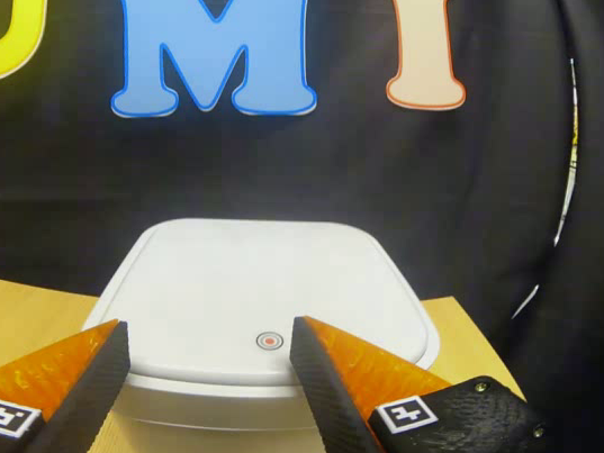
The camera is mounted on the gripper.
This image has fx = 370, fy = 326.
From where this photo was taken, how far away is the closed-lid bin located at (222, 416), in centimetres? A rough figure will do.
16
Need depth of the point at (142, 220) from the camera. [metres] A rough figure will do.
0.58
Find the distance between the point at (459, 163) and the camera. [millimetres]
664
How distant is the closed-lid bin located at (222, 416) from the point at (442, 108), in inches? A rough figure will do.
25
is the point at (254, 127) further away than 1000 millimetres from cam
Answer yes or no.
No
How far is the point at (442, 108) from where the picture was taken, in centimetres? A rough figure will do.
61
